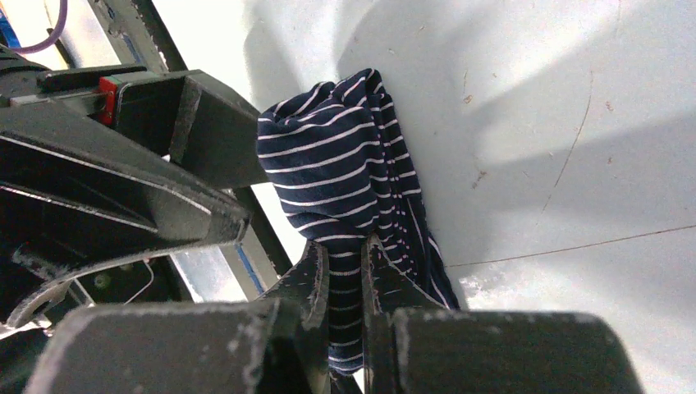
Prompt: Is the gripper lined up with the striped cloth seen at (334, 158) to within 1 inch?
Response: No

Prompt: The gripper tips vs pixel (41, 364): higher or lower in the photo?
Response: Higher

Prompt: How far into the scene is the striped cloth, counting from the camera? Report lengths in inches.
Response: 4.7

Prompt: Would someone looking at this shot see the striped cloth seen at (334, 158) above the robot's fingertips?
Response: Yes

